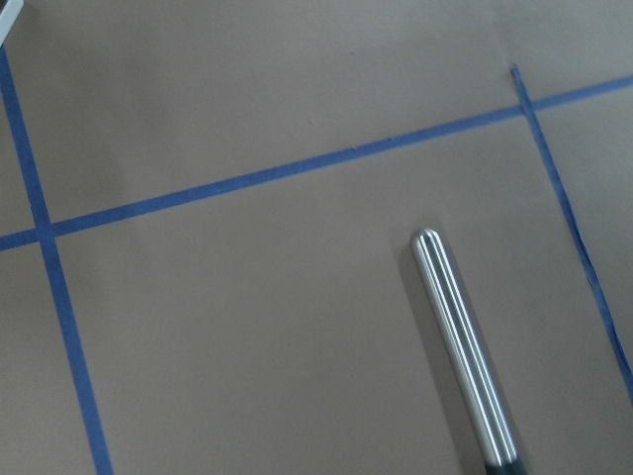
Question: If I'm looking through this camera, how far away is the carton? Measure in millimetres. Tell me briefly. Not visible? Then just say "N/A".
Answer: N/A

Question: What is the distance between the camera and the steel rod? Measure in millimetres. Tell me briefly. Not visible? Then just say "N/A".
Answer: Roughly 343 millimetres from the viewpoint.

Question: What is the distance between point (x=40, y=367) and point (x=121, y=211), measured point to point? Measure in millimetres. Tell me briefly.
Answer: My estimate is 116 millimetres.

